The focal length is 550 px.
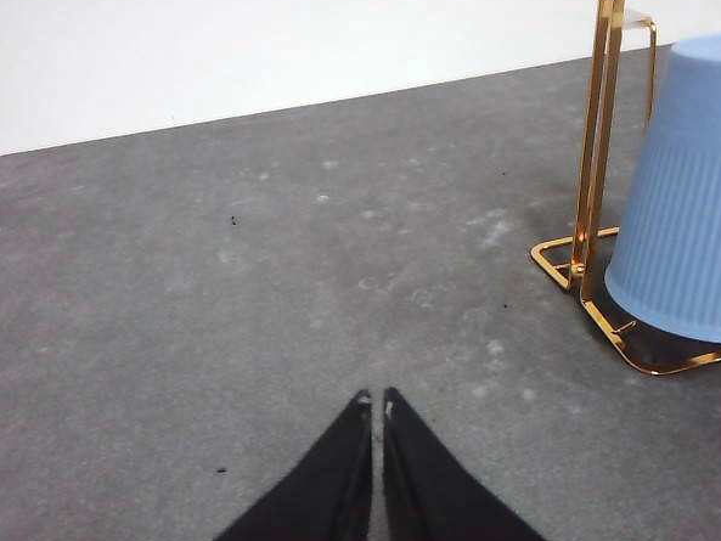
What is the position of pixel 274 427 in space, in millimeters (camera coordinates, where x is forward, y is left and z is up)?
(269, 42, -76)

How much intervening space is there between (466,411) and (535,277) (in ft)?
0.393

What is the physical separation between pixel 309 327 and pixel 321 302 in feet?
0.082

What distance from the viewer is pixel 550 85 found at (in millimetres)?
653

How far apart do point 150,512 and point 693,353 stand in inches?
10.57

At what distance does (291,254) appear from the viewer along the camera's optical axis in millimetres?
402

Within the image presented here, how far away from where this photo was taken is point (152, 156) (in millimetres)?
605

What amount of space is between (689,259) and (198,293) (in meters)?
0.287

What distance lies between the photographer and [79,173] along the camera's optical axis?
0.582m

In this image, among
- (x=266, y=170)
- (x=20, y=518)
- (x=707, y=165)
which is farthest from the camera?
(x=266, y=170)

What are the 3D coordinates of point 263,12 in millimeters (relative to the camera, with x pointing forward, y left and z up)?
(628, 109, 289)

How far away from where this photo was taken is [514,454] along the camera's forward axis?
24.1cm

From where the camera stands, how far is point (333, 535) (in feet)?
0.252

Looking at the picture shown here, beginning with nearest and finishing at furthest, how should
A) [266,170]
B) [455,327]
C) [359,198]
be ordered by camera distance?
[455,327], [359,198], [266,170]

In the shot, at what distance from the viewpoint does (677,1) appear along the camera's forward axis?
709 millimetres

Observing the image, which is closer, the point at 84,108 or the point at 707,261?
the point at 707,261

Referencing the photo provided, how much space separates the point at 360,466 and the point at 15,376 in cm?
30.4

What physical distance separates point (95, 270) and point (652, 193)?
1.208 ft

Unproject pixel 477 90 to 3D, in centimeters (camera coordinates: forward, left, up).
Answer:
(67.0, -14.2, 21.9)

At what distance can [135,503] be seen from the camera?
24.4 cm

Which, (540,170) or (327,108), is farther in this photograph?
(327,108)

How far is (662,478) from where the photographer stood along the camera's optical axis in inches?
8.80

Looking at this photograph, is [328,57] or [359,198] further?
[328,57]
